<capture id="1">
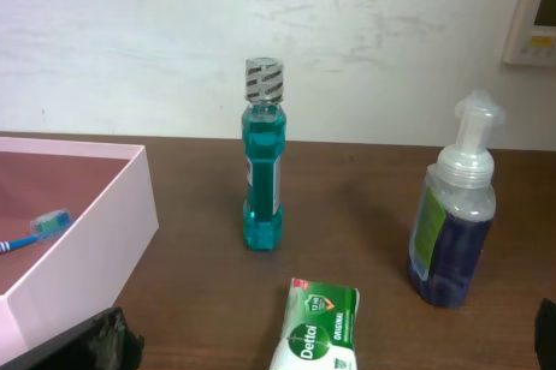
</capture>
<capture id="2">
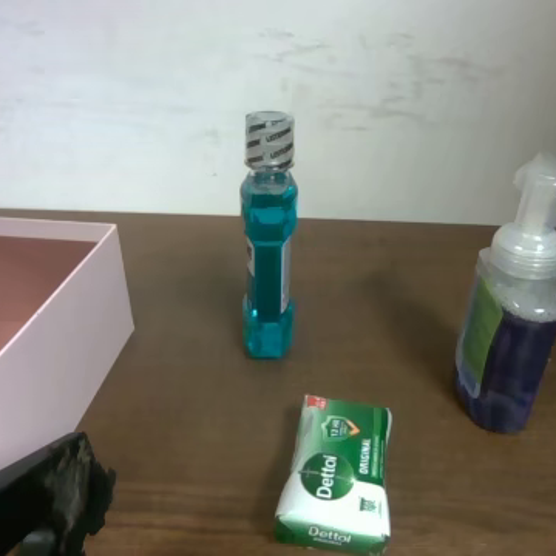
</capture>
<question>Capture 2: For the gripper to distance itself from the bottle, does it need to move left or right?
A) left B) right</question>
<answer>A</answer>
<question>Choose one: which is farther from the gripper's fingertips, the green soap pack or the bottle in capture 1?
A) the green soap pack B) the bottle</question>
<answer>B</answer>
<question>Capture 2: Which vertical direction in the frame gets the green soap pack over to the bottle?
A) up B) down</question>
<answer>A</answer>
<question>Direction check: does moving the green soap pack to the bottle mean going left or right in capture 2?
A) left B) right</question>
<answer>B</answer>
